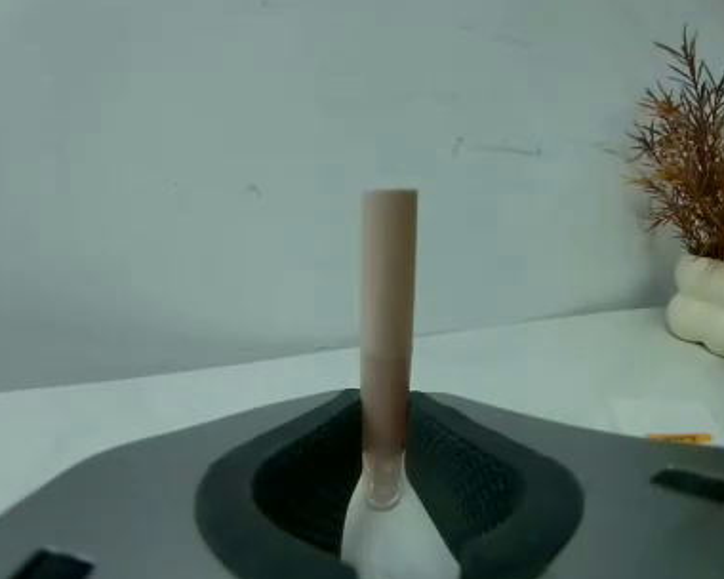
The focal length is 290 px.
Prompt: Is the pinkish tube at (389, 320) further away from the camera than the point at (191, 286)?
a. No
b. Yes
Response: a.

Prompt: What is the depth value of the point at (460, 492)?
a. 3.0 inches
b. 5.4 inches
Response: a.

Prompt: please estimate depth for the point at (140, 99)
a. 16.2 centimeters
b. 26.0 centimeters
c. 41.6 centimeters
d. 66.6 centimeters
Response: a.

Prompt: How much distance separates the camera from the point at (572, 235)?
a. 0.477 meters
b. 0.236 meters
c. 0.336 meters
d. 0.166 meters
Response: b.

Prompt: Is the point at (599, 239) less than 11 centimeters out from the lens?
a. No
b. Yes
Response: a.

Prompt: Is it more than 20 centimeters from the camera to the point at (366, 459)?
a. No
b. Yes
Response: a.

